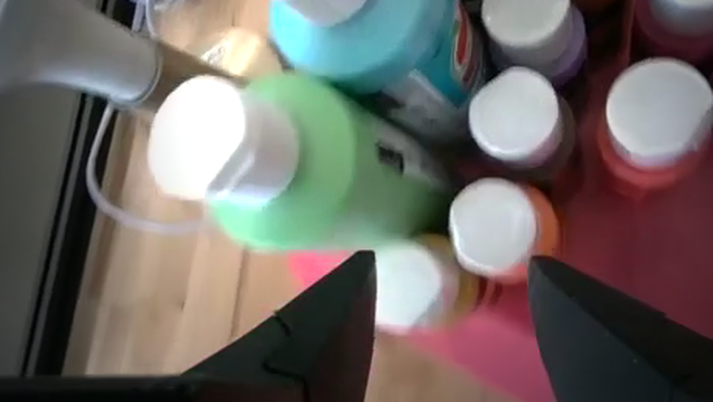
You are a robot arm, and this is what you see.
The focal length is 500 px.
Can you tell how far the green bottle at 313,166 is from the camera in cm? 13.0
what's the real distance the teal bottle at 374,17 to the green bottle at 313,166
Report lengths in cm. 4.1
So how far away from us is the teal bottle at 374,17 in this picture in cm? 12.6
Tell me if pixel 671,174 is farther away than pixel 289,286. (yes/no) no
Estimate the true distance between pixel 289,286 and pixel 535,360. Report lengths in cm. 14.1
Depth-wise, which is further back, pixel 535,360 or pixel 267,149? pixel 535,360
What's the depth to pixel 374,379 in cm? 26.5
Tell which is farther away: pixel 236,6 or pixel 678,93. pixel 236,6
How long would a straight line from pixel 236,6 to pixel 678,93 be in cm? 28.7
